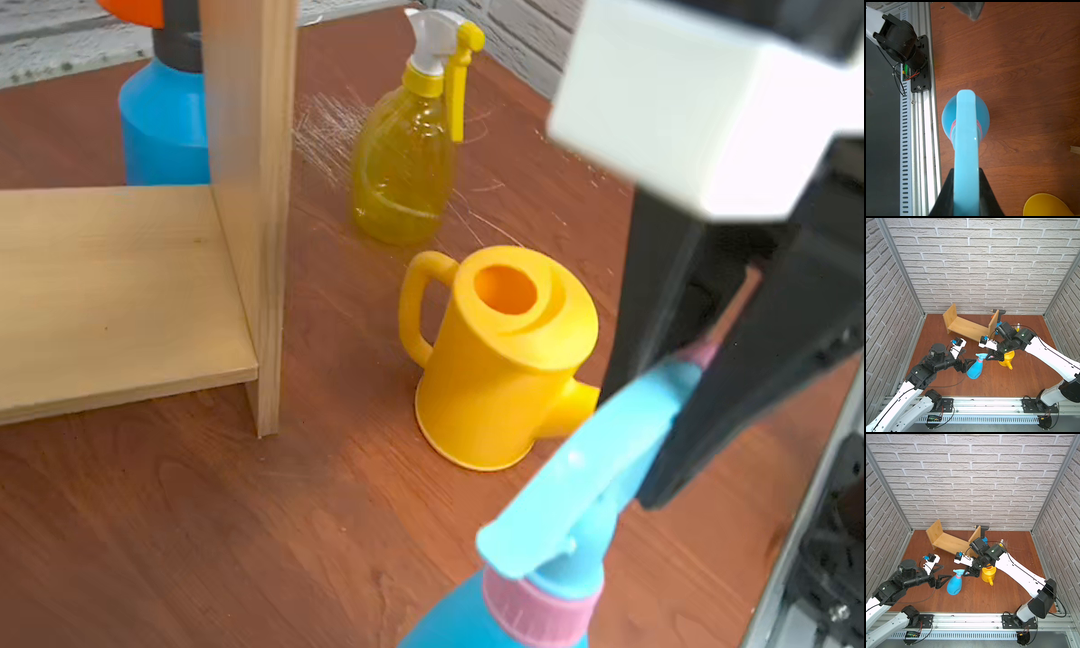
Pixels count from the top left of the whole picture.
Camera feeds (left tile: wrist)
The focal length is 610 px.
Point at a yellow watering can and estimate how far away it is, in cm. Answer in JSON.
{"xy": [507, 361], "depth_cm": 35.2}
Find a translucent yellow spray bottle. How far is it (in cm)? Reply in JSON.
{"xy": [407, 164], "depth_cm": 48.8}
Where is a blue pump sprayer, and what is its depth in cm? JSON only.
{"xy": [161, 108], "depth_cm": 39.8}
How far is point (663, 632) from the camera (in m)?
0.408
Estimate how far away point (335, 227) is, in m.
0.530
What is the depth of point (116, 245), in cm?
35.7
